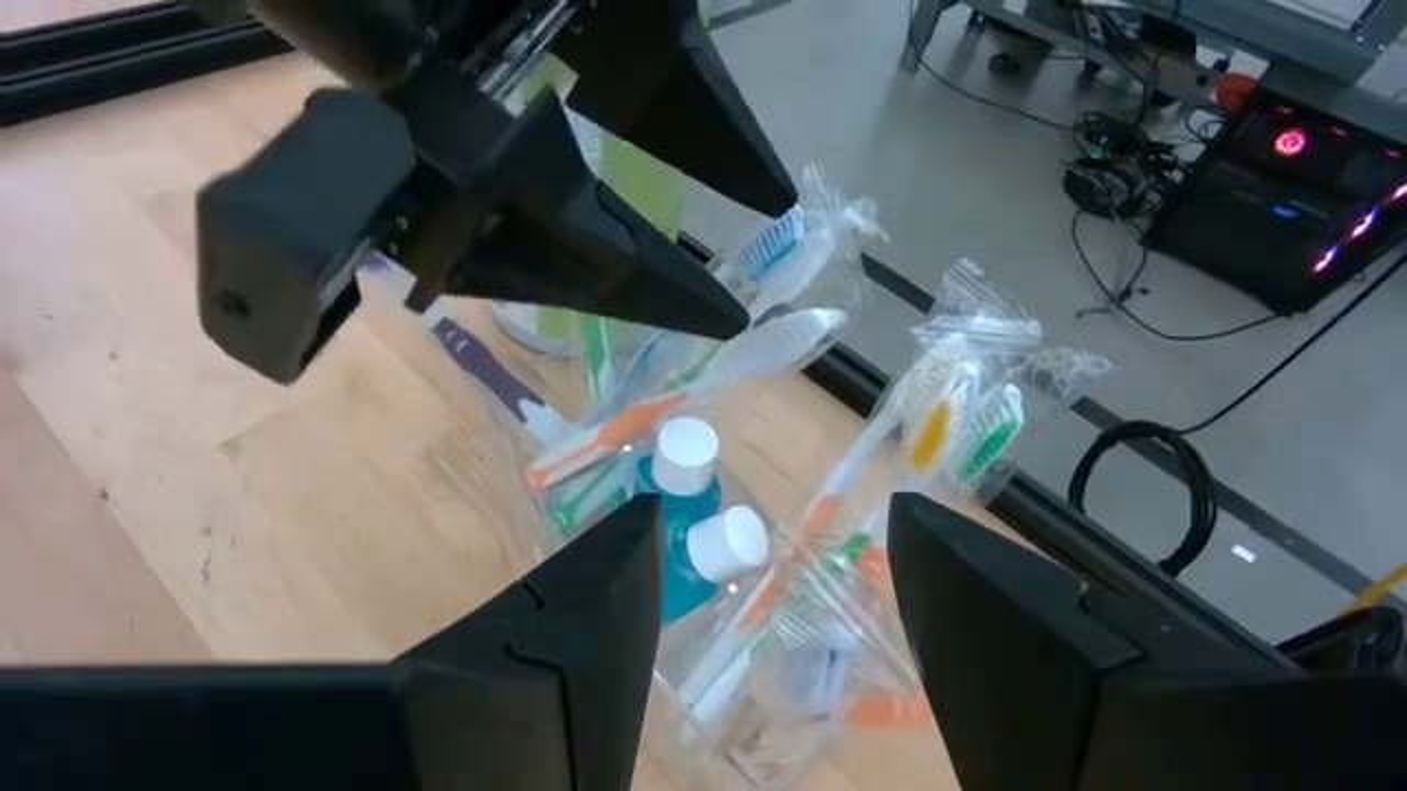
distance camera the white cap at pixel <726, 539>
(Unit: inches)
9.7 in
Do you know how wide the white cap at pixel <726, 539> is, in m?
0.028 m
